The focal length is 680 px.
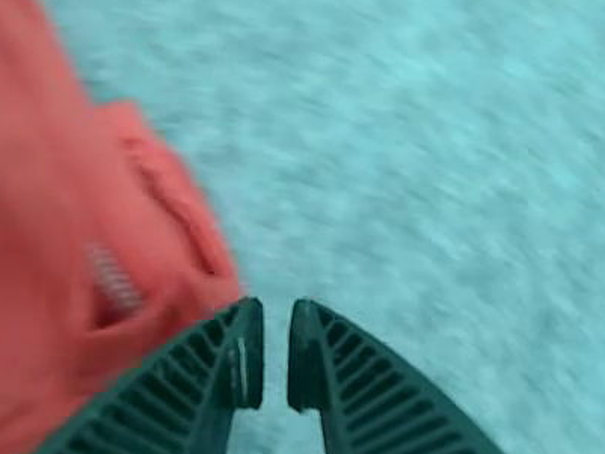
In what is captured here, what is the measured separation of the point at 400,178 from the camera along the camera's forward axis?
183 millimetres

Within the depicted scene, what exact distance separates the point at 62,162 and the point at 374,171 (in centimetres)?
7.9

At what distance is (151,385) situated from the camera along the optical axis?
103mm

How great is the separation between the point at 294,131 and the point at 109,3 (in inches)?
2.93

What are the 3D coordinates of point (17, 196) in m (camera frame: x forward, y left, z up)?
(0.158, 0.064, 0.007)

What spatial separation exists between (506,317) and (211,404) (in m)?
0.094

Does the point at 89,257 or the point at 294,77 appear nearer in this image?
the point at 89,257

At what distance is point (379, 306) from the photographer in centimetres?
17.9

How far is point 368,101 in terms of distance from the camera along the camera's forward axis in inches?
7.42

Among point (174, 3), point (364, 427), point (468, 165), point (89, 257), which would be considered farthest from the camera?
point (174, 3)

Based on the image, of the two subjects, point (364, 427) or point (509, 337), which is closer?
point (364, 427)

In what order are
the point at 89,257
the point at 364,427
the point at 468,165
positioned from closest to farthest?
the point at 364,427 < the point at 89,257 < the point at 468,165

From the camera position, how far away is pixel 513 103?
0.589ft

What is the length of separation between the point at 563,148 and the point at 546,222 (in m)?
0.020

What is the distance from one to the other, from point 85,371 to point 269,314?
0.163ft

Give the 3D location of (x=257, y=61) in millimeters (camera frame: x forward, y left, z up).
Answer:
(198, 13, 48)

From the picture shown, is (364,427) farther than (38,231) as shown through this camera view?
No

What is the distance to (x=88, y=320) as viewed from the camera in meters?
0.155

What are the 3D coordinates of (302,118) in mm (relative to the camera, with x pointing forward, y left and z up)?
(192, 0, 31)

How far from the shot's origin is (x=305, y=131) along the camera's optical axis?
191 millimetres

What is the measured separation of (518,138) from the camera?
17.8cm

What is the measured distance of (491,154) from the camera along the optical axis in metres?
0.179

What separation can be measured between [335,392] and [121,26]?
0.495 ft
